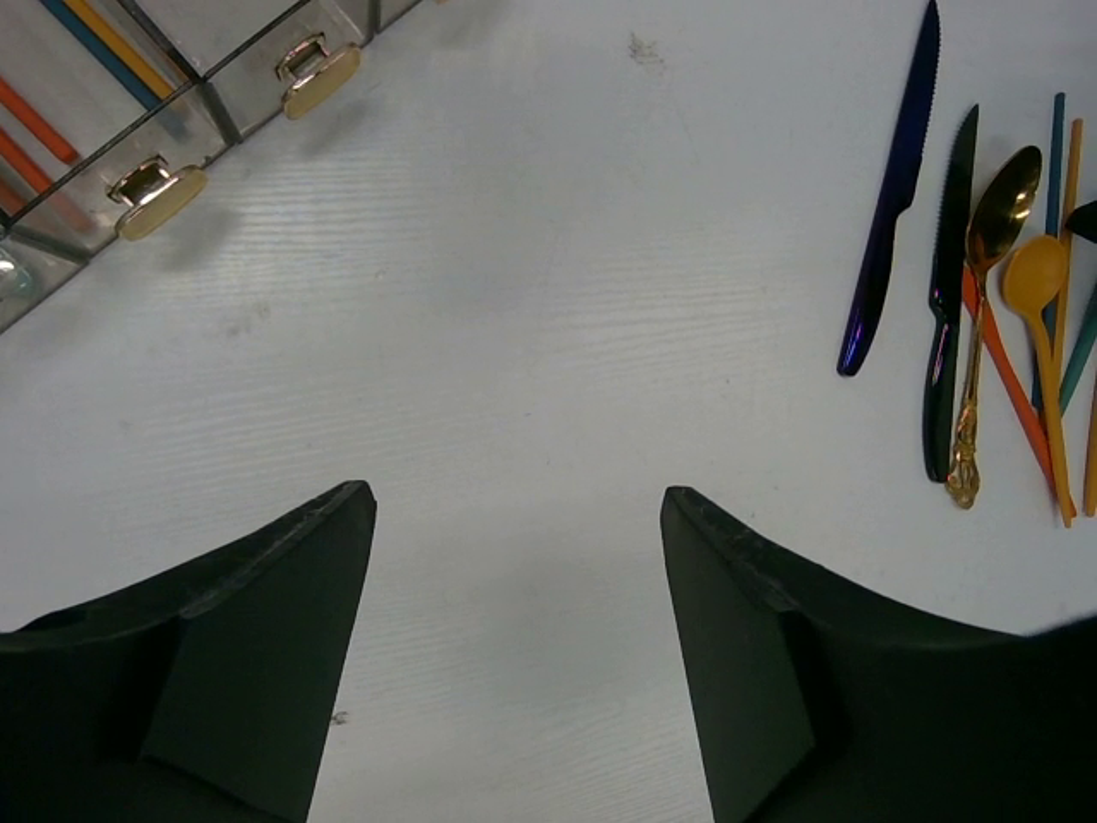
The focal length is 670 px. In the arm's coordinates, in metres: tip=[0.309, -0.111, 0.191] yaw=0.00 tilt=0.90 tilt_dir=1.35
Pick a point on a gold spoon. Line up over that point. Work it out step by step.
Gold spoon: pixel (1003, 210)
Spot straight below the gripper: (431, 451)
Offset right in the picture ≈ 0.304 m
Offset up in the picture ≈ 0.131 m
Picture right, in the arm's axes = (cos(yaw), sin(yaw)) = (cos(0.00), sin(0.00)) = (1.000, 0.000)
Picture up, in the arm's axes = (-sin(yaw), cos(yaw)) = (0.000, 1.000)
Move = offset right * picture right + offset up * picture up = 0.304 * (1.000, 0.000) + 0.131 * (0.000, 1.000) = (0.304, 0.131) m
New position = tip + move = (0.309, -0.111) + (0.304, 0.131) = (0.613, 0.020) m
Distance to move = sqrt(0.304^2 + 0.131^2) = 0.331 m
Lined up before the move (within 0.02 m)? 0.331 >= 0.02, so no
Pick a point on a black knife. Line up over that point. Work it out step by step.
Black knife: pixel (947, 283)
Spot straight below the gripper: (431, 451)
Offset right in the picture ≈ 0.285 m
Offset up in the picture ≈ 0.093 m
Picture right, in the arm's axes = (cos(yaw), sin(yaw)) = (cos(0.00), sin(0.00)) = (1.000, 0.000)
Picture up, in the arm's axes = (-sin(yaw), cos(yaw)) = (0.000, 1.000)
Move = offset right * picture right + offset up * picture up = 0.285 * (1.000, 0.000) + 0.093 * (0.000, 1.000) = (0.285, 0.093) m
New position = tip + move = (0.309, -0.111) + (0.285, 0.093) = (0.594, -0.018) m
Distance to move = sqrt(0.285^2 + 0.093^2) = 0.300 m
Lined up before the move (within 0.02 m)? 0.300 >= 0.02, so no
